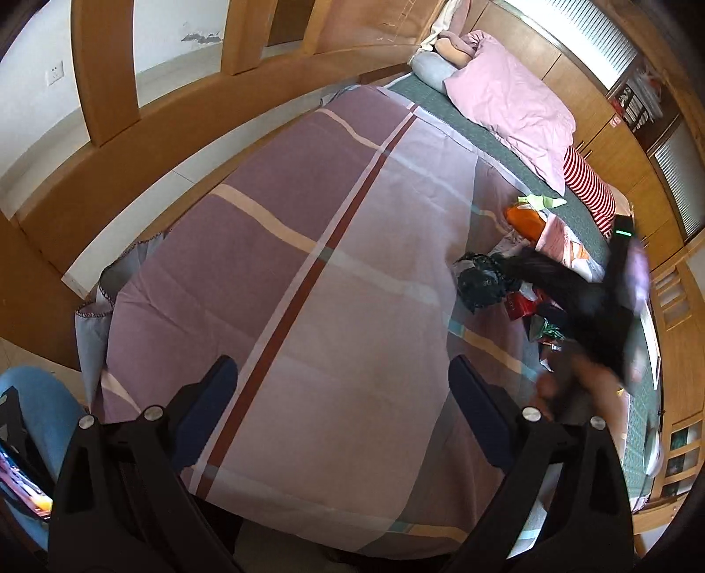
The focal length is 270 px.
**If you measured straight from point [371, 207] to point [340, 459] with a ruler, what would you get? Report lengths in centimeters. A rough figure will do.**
About 24 cm, straight-line.

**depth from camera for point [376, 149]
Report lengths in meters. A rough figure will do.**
It's about 0.34 m away.

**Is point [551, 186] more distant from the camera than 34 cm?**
Yes

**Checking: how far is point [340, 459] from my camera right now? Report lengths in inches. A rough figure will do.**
Roughly 7 in.

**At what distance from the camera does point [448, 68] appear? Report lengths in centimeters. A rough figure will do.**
Point [448, 68] sits about 56 cm away.

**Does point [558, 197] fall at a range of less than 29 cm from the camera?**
No

